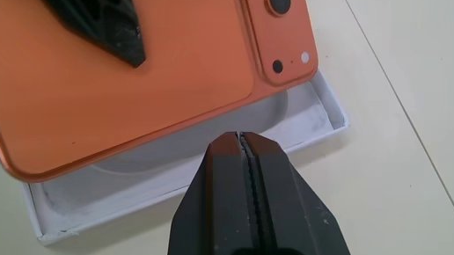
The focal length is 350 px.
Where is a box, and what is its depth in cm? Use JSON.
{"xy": [88, 197], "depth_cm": 16.7}
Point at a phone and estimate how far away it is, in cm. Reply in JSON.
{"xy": [222, 8], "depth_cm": 16.1}
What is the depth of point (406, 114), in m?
0.270
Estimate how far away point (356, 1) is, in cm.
29.6
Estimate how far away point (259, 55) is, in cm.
17.3
